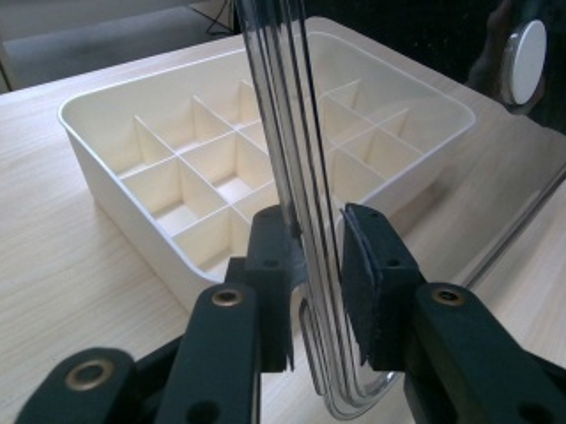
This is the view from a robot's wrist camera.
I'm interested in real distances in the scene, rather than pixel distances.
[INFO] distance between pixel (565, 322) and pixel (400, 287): 30.1 centimeters
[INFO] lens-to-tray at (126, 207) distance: 23.7 centimeters
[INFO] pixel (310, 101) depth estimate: 7.9 centimeters
